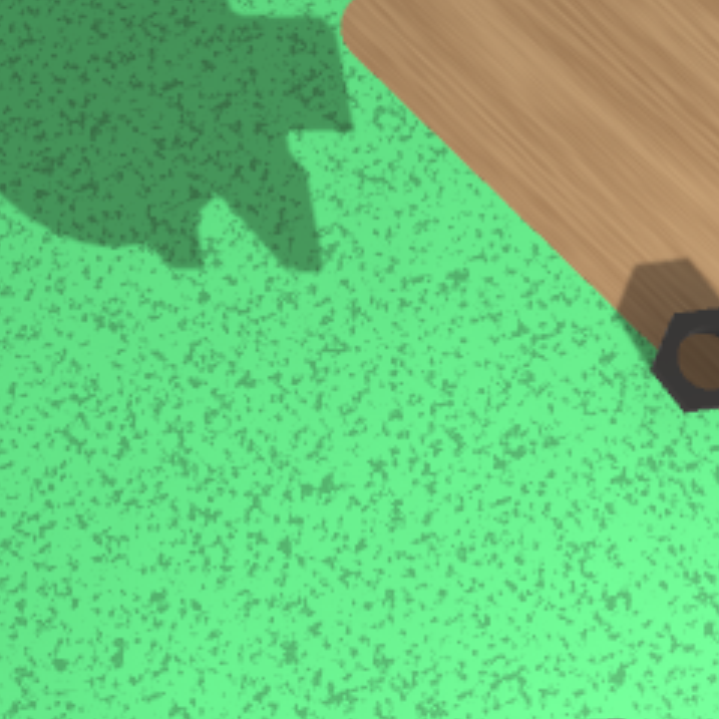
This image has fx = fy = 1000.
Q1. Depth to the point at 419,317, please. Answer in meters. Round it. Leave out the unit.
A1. 0.28

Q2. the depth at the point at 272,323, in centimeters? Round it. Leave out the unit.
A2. 29

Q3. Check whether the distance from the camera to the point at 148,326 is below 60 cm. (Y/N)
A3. Y

